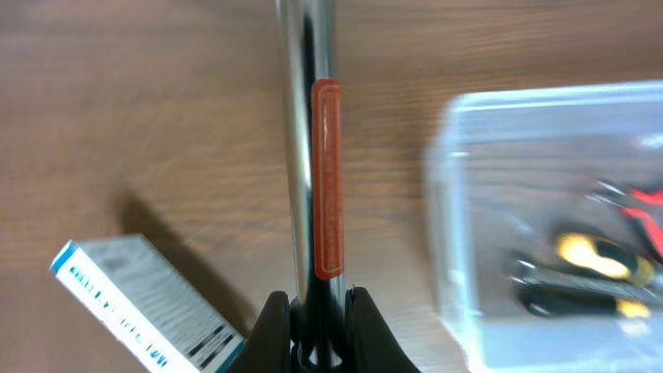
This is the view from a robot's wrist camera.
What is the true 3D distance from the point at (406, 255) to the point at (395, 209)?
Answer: 4.2 cm
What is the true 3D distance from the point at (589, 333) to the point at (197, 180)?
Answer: 37.9 cm
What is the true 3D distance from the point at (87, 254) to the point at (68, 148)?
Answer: 14.4 cm
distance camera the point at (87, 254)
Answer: 22.6 cm
